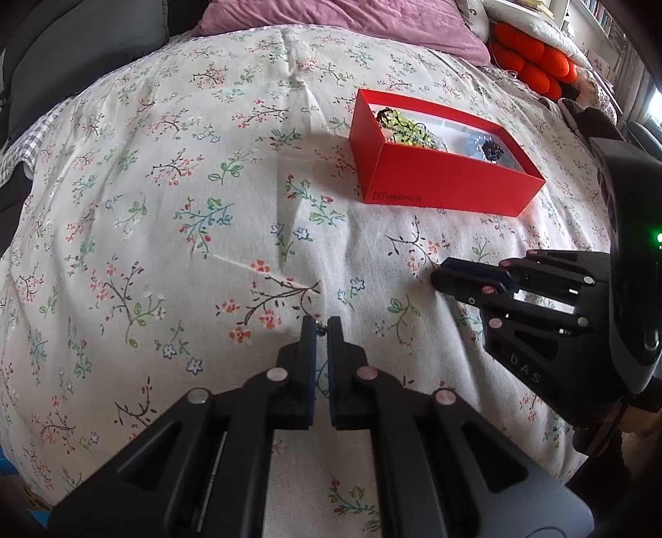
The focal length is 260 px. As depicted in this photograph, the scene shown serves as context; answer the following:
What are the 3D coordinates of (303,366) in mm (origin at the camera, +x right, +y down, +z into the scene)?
(-6, 36, 82)

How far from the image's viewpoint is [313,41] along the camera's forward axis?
0.977ft

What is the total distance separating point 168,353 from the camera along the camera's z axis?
4.59 inches

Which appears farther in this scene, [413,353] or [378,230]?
[378,230]

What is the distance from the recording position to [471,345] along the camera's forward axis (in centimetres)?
14.0

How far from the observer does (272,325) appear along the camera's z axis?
133 mm

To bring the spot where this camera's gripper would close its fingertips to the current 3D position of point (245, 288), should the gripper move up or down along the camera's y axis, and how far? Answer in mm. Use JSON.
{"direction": "up", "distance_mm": 19}

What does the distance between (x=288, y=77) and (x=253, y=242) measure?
260 mm

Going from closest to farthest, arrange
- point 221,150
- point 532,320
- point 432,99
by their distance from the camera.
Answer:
point 532,320
point 221,150
point 432,99

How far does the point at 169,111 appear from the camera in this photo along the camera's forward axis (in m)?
0.230

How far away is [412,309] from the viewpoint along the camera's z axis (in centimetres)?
15.1

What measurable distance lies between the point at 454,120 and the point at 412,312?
0.661ft

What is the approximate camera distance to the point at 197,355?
119 millimetres

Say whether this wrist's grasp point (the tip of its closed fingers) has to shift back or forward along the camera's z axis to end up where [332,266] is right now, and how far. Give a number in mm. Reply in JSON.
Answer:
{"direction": "forward", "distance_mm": 25}

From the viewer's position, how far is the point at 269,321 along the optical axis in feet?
0.438

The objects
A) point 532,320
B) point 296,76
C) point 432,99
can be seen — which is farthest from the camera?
point 432,99

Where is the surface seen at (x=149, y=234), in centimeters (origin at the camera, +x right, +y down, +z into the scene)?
(-12.5, -2.0, 15.5)

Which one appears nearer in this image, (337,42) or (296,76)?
(296,76)

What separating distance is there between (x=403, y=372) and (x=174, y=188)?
0.685ft

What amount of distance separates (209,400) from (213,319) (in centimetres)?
7.2

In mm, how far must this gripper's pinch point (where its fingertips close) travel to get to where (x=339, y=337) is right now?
30

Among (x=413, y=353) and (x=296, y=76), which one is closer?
(x=413, y=353)

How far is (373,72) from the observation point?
0.293m

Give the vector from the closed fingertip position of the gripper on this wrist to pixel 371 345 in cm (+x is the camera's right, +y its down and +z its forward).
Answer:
(2.9, 1.3, 0.7)

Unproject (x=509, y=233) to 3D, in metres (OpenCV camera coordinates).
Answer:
(0.177, -0.025, 0.188)

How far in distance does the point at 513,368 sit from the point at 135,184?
11.63 inches

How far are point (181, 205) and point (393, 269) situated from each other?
0.520ft
